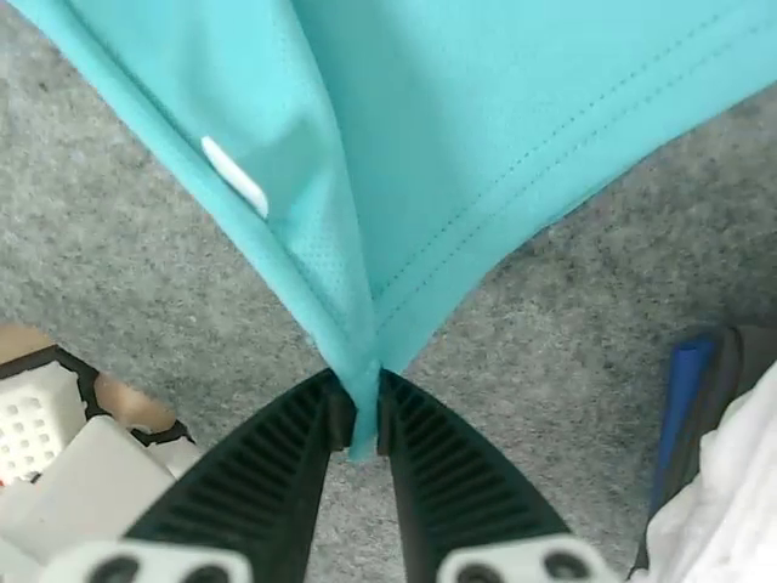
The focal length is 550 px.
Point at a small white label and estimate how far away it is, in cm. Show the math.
Location: (234, 175)
Edges: (200, 140), (267, 209)
Apparent span = √((267 - 200)² + (209 - 140)²) = 96 px
Actual span ≈ 2.2 cm
Distance = focal length × actual span / apparent span = 550 × 2.2 / 96 = 12.6 cm
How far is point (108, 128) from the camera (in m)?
0.16
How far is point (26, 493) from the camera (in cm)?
15.8
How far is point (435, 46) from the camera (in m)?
0.13
